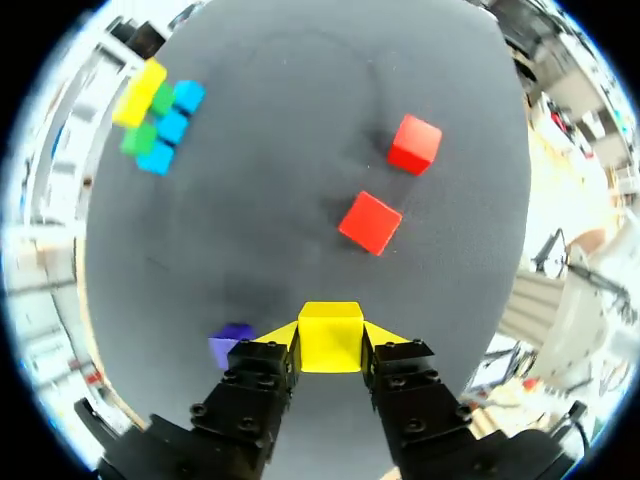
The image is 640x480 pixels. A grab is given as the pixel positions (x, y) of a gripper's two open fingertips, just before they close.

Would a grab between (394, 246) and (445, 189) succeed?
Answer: No

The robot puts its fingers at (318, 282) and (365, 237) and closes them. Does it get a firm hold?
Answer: No

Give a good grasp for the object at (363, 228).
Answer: [[336, 205], [397, 245]]

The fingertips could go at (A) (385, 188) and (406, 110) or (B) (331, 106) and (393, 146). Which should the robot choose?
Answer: A

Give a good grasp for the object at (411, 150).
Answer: [[379, 136], [438, 165]]

